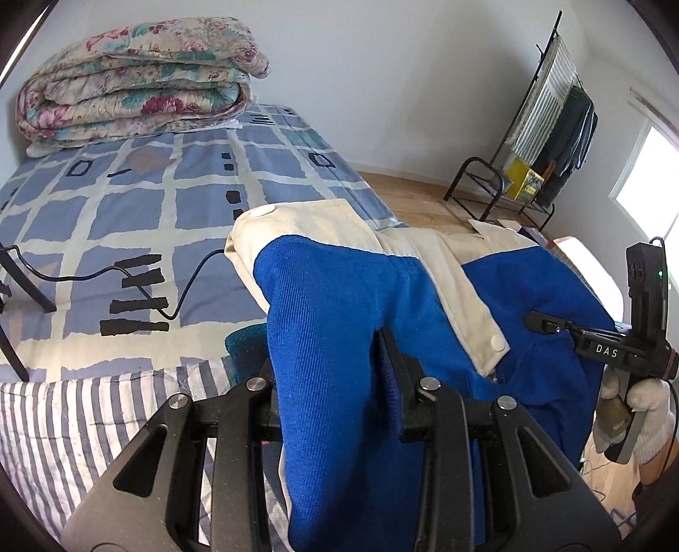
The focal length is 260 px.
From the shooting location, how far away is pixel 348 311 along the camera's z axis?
102mm

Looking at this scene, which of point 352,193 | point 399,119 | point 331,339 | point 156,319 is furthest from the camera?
point 399,119

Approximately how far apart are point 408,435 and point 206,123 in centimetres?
68.0

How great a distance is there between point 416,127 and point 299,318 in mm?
1512

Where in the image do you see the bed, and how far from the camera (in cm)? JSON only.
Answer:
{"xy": [140, 204], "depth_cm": 28.8}

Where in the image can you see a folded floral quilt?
(135, 81)

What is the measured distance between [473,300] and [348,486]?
6.22 inches

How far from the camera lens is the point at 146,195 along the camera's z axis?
0.303m

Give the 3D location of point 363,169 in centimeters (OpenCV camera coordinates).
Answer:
(13.7, -55.4, 135.3)

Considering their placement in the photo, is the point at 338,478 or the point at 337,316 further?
the point at 337,316

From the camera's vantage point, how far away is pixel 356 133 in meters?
1.188

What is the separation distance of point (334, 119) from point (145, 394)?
1.242m

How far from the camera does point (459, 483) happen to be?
3.9cm

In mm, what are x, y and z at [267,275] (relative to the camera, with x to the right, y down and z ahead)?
(-29, 2, 107)

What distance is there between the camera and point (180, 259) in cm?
25.2

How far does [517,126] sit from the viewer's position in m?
1.079

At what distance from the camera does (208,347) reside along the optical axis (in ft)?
0.633

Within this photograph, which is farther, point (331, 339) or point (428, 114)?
point (428, 114)

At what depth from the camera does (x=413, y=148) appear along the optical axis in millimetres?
1386
